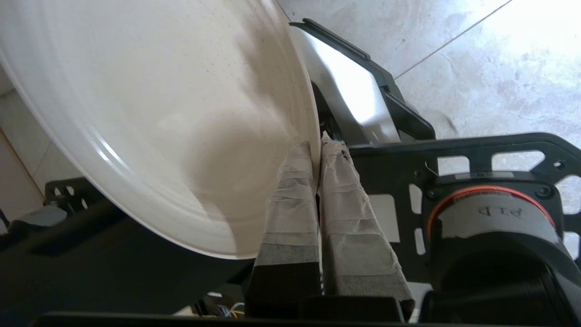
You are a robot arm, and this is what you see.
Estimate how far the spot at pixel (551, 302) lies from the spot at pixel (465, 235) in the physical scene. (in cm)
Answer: 6 cm
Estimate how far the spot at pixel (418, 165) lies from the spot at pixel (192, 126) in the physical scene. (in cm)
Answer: 20 cm
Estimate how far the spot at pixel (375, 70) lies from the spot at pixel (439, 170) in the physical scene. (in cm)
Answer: 25 cm
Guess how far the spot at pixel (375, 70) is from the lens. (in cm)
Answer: 46 cm
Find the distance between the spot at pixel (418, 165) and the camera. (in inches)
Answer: 10 in
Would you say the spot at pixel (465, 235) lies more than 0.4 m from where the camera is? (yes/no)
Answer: no
